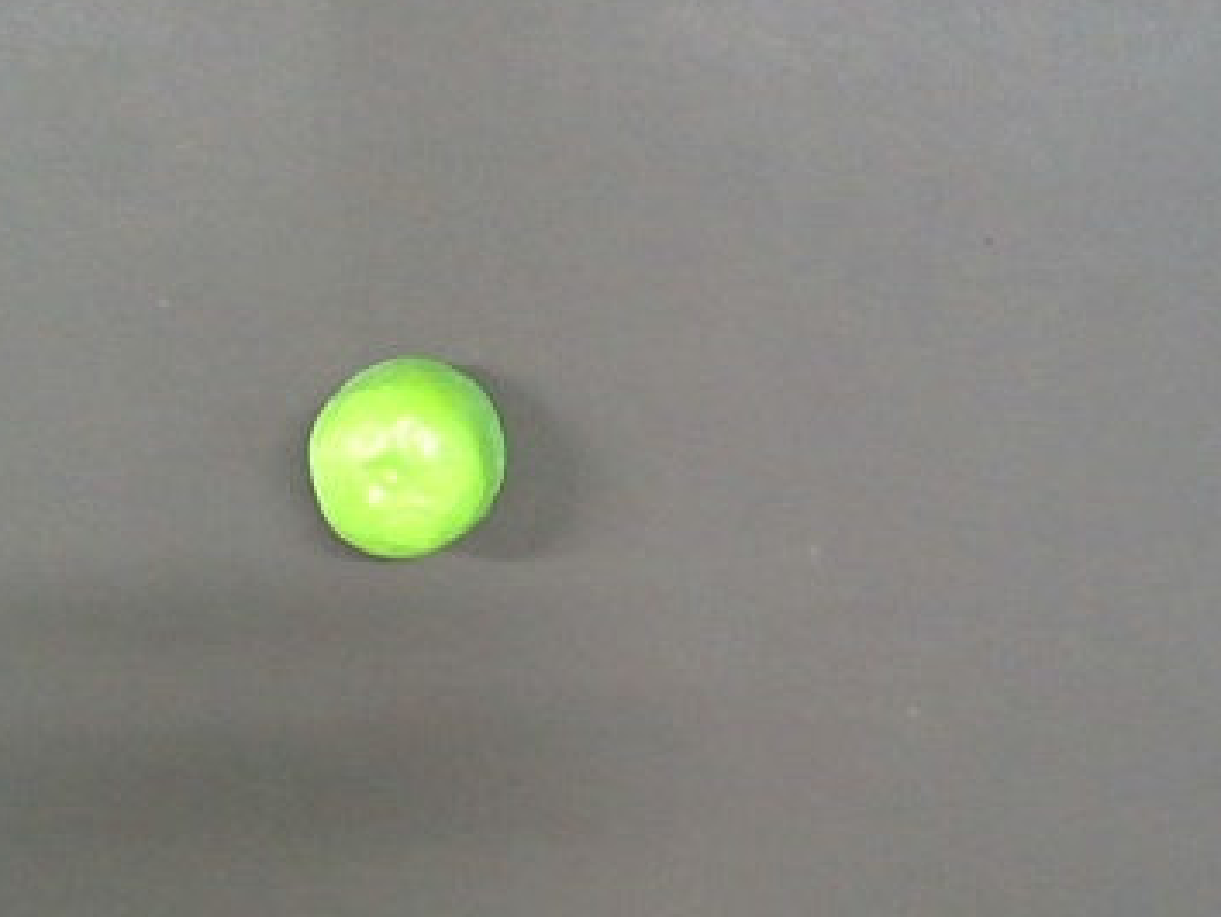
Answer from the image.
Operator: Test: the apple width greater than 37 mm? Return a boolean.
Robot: True
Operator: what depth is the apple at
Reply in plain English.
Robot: Somewhere near 494 mm.
